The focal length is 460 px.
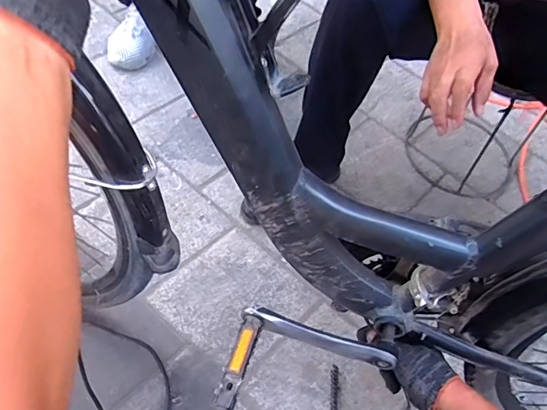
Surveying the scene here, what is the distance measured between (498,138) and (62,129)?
3.883 ft

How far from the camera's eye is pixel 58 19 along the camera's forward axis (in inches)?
11.81

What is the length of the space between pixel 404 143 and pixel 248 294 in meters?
0.576

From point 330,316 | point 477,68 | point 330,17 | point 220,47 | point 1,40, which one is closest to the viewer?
point 1,40

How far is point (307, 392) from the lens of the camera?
0.781 metres

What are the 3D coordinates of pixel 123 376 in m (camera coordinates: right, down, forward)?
(-0.258, 0.298, 0.776)

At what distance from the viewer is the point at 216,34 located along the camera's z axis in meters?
0.374

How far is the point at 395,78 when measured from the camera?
4.302ft

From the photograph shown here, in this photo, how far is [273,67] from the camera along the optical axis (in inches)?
15.94

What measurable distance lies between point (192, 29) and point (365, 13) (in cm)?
39.7

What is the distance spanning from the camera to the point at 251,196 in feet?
1.630

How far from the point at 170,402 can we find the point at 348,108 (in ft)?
1.936

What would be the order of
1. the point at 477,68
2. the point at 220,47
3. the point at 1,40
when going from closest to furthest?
the point at 1,40 → the point at 220,47 → the point at 477,68

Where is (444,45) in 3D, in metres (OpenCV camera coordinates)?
(0.233, -0.213, 0.633)

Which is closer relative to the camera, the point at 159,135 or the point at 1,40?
the point at 1,40

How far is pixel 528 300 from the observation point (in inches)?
19.47

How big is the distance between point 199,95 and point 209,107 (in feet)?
0.043

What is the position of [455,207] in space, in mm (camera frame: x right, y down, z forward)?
(422, 9, 1032)

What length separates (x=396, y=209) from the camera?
1.055m

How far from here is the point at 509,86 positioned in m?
0.896

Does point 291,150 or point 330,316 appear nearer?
point 291,150

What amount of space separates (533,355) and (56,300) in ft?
3.346
